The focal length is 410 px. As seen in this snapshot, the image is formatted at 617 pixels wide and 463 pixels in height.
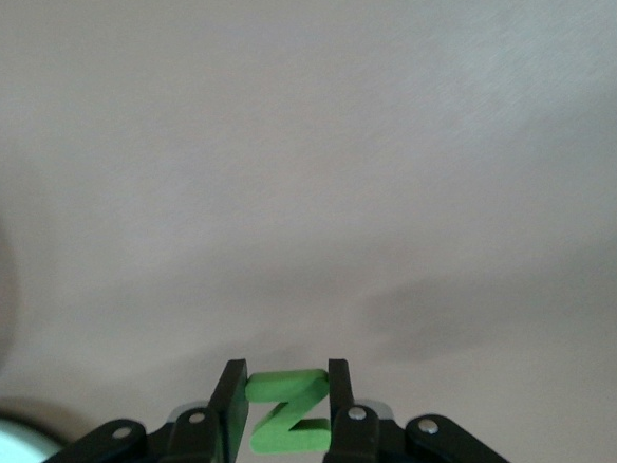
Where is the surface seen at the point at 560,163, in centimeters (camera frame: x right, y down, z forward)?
(12.1, -3.3, 19.3)

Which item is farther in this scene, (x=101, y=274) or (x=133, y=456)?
(x=101, y=274)

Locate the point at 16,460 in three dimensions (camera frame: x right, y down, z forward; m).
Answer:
(-0.190, 0.149, 0.267)

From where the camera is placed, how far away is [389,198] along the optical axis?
0.21m

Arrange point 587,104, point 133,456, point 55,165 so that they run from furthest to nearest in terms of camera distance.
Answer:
point 55,165 > point 587,104 > point 133,456

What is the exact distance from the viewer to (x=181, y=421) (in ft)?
0.38

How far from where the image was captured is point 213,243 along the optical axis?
0.749ft

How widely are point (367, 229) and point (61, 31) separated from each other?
20.1 cm

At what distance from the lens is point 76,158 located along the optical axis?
236 mm

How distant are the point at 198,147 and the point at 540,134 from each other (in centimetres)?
17.3

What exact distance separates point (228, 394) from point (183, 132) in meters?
0.15

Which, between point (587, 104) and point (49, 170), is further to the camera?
point (49, 170)

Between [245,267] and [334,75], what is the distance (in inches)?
4.40

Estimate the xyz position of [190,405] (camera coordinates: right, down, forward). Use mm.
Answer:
(-68, 100, 235)

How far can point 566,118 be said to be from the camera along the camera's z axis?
0.19m

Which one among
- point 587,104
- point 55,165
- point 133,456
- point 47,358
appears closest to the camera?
point 133,456

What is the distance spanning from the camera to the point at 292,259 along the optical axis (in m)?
0.22

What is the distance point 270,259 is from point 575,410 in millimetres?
177

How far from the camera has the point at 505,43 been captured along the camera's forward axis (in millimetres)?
190

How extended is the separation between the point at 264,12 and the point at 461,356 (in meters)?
0.20

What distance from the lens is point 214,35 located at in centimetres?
21.2

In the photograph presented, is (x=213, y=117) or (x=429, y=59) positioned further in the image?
(x=213, y=117)

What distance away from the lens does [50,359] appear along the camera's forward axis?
0.26m
